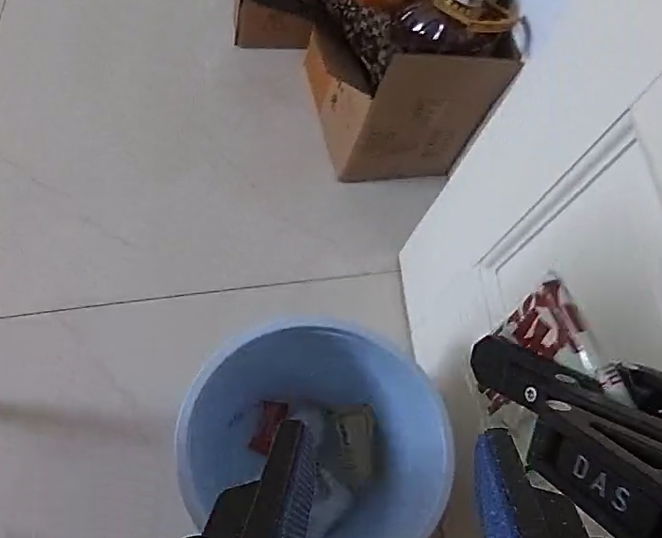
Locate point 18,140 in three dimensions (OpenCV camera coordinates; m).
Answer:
(-0.555, -0.225, 0.960)

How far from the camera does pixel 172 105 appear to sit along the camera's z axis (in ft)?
3.40

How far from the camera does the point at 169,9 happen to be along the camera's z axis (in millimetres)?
1131

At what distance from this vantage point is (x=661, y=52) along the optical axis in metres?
0.35

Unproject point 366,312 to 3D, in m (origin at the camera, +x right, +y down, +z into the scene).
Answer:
(0.054, 0.067, 0.937)

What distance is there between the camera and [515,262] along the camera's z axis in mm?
584

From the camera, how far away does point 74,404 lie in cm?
80.2

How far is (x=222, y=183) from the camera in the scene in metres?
0.99

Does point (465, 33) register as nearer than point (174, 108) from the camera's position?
Yes

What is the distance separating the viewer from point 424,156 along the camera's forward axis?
100.2 centimetres

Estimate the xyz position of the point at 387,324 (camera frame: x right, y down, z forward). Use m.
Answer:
(0.086, 0.086, 0.935)

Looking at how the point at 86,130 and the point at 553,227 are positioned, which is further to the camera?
the point at 86,130

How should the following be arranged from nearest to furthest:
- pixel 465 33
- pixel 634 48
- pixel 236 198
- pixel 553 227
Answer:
1. pixel 634 48
2. pixel 553 227
3. pixel 465 33
4. pixel 236 198

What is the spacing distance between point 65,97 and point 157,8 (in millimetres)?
280

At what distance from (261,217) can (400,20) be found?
37.8cm

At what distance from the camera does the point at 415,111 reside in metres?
0.88

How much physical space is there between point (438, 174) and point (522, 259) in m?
0.52

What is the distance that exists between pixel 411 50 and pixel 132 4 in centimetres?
67.6

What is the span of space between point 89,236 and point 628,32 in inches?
31.77

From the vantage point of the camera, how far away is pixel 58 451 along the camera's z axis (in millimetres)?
770

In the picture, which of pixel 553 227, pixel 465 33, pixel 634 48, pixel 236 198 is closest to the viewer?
pixel 634 48

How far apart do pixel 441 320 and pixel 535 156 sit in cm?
31.6

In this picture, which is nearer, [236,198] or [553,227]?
[553,227]
